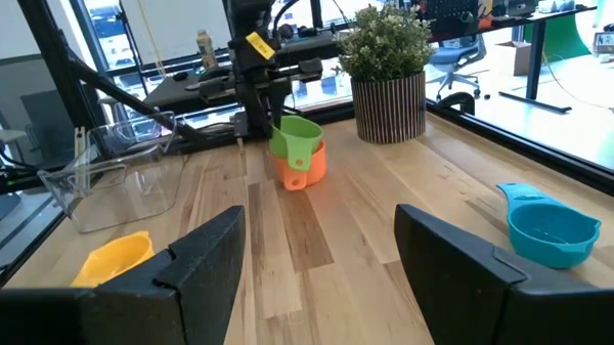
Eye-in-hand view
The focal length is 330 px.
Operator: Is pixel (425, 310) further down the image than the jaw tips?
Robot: Yes.
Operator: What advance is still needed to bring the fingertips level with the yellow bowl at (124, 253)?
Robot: 22.5 centimetres along the approach axis.
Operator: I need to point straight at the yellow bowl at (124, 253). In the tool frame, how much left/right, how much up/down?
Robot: Move the gripper 20.6 centimetres left and 17.7 centimetres down.
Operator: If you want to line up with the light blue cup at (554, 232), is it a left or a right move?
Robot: That's right.
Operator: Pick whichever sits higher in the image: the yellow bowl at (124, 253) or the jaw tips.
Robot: In the image, the jaw tips appear higher than the yellow bowl at (124, 253).
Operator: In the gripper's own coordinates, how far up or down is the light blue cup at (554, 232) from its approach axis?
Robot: Shift 11.6 centimetres down.
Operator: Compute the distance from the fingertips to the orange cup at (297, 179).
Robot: I'd put it at 39.1 centimetres.
